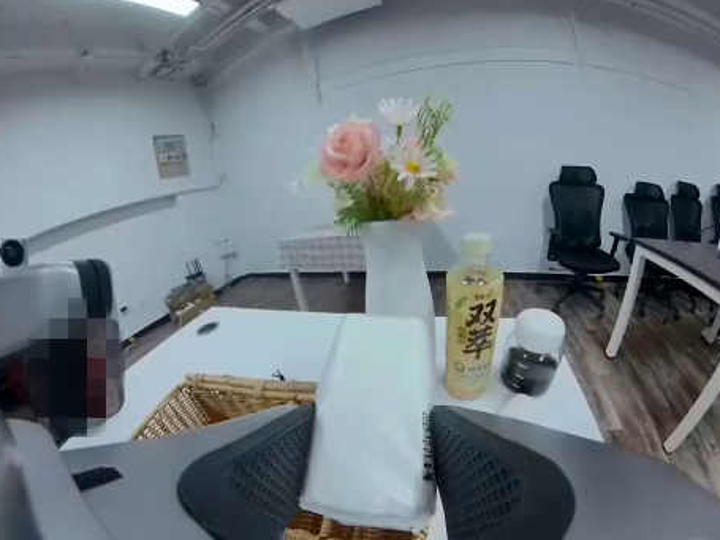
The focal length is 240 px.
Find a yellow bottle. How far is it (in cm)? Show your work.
Pixel: (470, 319)
Edges: (447, 316), (500, 317)
Size in pixels = √((500 - 447)² + (317 - 316)²) = 53 px
Actual size ≈ 5.5 cm
Depth = focal length × actual size / size in pixels = 240 × 5.5 / 53 = 24.9 cm
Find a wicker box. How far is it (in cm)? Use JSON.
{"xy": [208, 403], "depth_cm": 24.8}
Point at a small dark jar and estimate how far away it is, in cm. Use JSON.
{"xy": [532, 352], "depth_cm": 24.6}
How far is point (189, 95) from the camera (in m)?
2.061
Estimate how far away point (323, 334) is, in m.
0.466
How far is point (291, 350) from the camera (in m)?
0.429
